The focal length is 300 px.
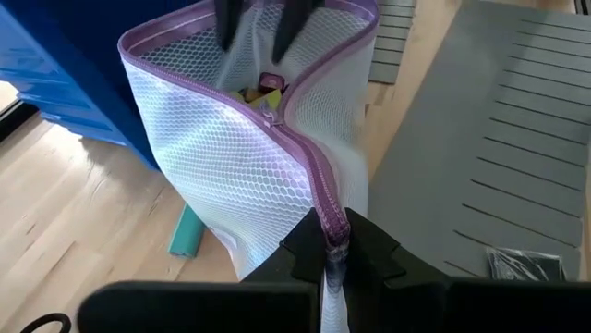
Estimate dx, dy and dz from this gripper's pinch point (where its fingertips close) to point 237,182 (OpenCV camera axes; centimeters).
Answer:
(-3.6, -1.3, 2.1)

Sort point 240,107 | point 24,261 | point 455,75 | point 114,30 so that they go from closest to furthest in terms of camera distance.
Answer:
1. point 240,107
2. point 114,30
3. point 24,261
4. point 455,75

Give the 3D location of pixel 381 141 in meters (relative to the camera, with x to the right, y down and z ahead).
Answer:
(0.097, -0.032, 0.348)

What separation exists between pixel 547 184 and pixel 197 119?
33.8cm

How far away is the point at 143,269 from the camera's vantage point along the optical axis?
0.948 feet

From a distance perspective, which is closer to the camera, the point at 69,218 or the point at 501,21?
the point at 69,218

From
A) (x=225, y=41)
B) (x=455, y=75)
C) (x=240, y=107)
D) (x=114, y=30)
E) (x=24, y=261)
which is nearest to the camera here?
(x=240, y=107)

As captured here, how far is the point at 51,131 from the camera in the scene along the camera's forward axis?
41.9 centimetres

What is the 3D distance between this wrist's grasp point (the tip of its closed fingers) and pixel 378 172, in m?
0.23

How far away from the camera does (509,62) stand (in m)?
0.41

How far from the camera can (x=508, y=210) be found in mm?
284

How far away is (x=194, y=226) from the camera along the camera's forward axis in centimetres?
29.5

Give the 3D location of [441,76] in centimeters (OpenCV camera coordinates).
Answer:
(19.4, -12.5, 40.2)

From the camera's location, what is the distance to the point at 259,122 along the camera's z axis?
0.12m

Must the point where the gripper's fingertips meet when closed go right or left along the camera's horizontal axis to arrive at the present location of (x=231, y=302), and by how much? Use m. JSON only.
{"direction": "left", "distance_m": 0.018}

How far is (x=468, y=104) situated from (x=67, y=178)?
0.50 metres

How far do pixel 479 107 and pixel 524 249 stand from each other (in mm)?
179

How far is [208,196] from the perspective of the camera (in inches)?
5.73

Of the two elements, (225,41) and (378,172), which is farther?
(378,172)

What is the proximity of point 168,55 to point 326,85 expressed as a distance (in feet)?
0.35

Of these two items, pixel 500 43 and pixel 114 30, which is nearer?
pixel 114 30

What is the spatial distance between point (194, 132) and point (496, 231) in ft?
0.91

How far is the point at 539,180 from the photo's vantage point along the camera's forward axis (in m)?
0.30

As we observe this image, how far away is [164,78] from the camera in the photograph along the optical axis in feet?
0.44

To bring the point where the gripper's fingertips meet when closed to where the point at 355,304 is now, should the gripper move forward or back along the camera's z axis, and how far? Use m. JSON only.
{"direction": "back", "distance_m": 0.035}

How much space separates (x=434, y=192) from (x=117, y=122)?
307mm

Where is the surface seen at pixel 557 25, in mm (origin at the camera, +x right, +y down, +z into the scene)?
(385, -213, 440)
